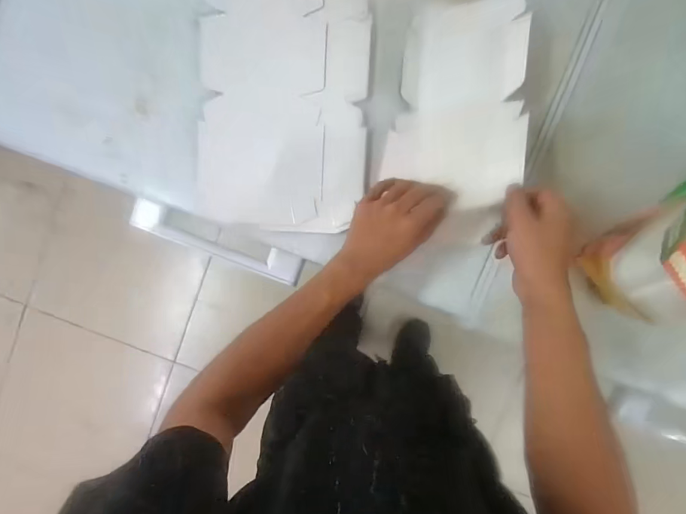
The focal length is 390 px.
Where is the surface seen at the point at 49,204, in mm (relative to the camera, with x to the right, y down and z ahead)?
(-1109, -193, 1475)

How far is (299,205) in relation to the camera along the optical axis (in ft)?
1.930

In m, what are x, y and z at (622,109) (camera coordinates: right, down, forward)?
(0.394, -0.205, 0.590)

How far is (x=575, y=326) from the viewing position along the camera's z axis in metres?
0.381

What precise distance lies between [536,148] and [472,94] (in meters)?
0.127

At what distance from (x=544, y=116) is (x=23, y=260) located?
1.779 meters

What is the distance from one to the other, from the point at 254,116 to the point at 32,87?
336 mm

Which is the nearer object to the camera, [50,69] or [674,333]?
[50,69]

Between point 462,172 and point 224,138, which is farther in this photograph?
point 224,138

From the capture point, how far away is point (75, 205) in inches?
58.16

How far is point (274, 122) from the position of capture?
0.583 metres

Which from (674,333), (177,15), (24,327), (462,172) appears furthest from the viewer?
(24,327)

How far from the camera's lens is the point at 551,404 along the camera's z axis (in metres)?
0.365

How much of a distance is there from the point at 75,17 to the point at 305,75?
0.338 m

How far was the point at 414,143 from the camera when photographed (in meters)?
0.555

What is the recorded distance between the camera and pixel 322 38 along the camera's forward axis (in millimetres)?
584

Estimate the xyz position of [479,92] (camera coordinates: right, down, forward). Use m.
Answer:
(0.177, -0.211, 0.541)

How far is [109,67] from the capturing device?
591 mm

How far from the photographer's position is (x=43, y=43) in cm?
58.5

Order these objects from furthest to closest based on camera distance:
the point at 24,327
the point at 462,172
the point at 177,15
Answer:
1. the point at 24,327
2. the point at 177,15
3. the point at 462,172

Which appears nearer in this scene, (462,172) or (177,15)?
(462,172)

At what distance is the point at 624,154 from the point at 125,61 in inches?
28.53

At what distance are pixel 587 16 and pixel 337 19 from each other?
351 millimetres
